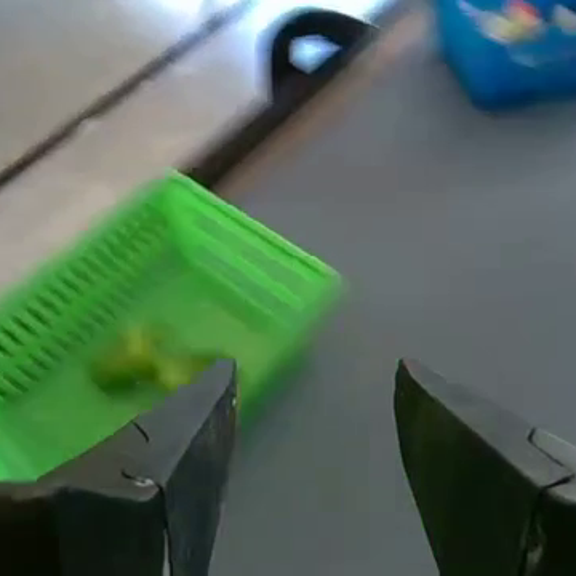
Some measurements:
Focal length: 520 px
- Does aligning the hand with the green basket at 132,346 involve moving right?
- no
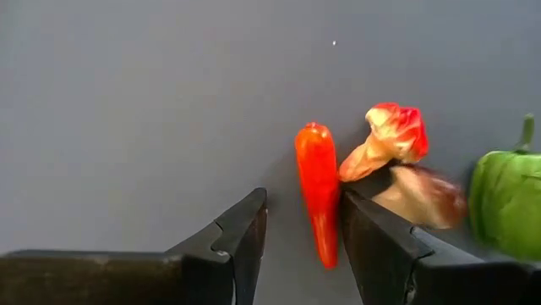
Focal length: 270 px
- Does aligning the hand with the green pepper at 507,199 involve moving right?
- yes
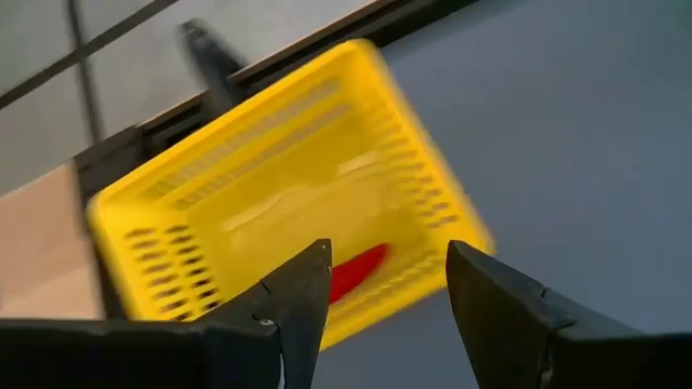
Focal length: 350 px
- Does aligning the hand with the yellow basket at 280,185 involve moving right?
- no
